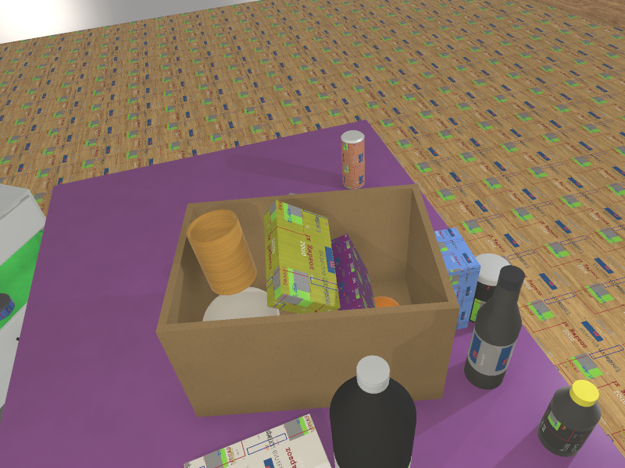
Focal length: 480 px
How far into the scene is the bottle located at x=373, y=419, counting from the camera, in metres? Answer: I'd say 0.449 meters.
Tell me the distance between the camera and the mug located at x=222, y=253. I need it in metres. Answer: About 0.695 meters.
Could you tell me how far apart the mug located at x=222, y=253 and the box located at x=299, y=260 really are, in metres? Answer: roughly 0.112 meters
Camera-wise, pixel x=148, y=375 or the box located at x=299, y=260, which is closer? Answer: Going with the box located at x=299, y=260.
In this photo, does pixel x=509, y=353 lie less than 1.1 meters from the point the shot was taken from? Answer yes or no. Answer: Yes.
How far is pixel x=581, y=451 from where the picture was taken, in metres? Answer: Roughly 0.669 meters from the viewpoint.
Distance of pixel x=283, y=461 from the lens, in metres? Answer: That's 0.655 meters.
